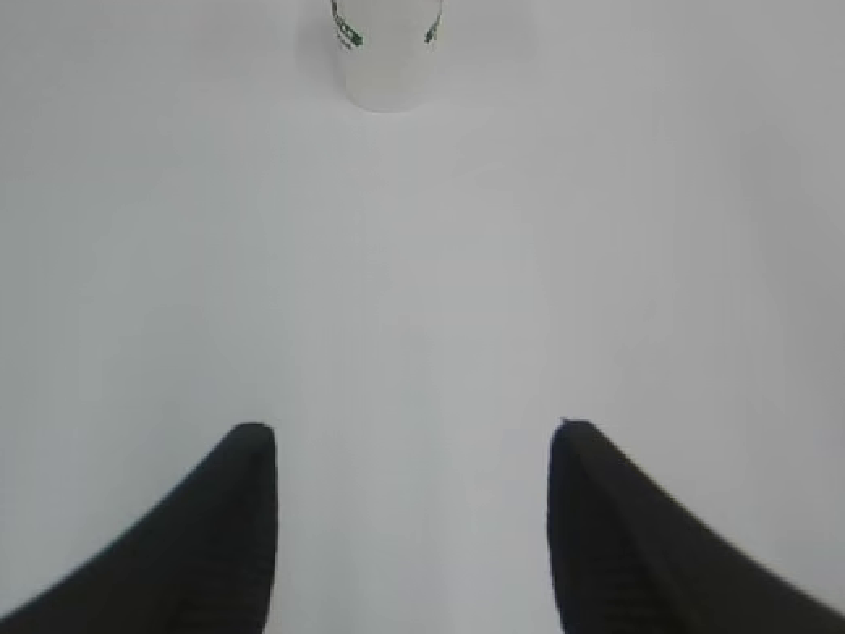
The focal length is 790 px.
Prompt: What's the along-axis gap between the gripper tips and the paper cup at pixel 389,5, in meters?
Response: 0.371

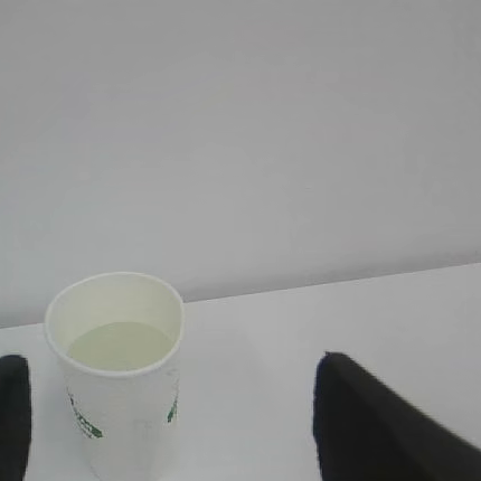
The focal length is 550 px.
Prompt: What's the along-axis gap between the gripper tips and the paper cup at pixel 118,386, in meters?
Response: 0.136

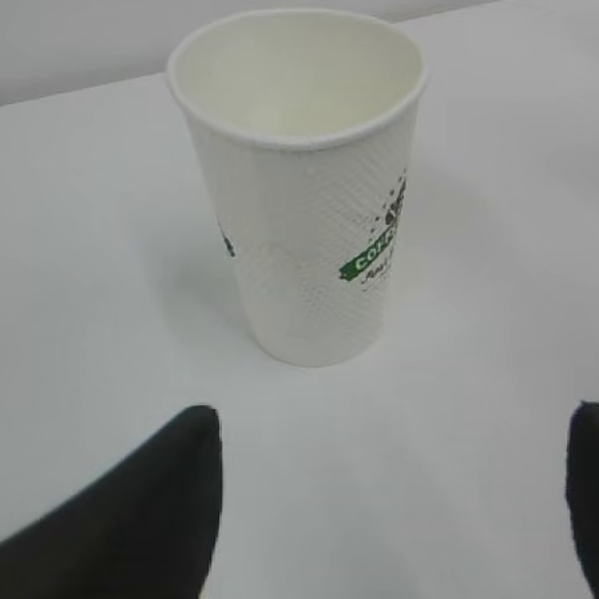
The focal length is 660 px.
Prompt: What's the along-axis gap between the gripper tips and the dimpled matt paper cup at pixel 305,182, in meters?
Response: 0.084

